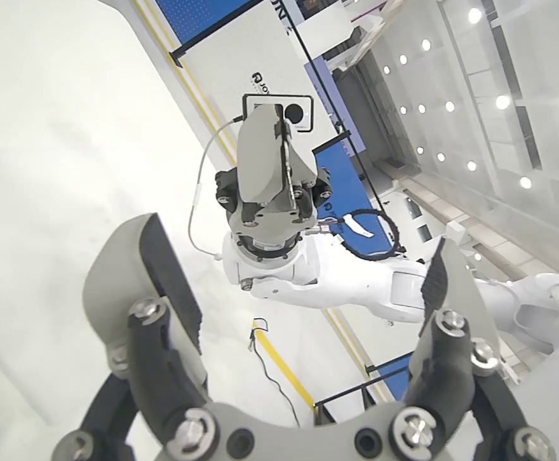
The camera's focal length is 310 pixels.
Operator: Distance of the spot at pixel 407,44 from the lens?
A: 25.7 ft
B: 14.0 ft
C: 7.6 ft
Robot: A
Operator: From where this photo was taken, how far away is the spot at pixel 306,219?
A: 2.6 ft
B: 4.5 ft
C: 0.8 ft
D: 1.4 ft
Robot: C
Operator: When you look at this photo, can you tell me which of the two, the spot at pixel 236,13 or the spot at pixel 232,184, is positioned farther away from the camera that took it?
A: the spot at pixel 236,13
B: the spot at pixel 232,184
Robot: A
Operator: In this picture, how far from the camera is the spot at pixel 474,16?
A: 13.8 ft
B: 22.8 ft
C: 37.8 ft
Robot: B
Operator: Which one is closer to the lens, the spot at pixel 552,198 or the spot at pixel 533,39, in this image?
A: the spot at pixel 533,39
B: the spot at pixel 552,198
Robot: A
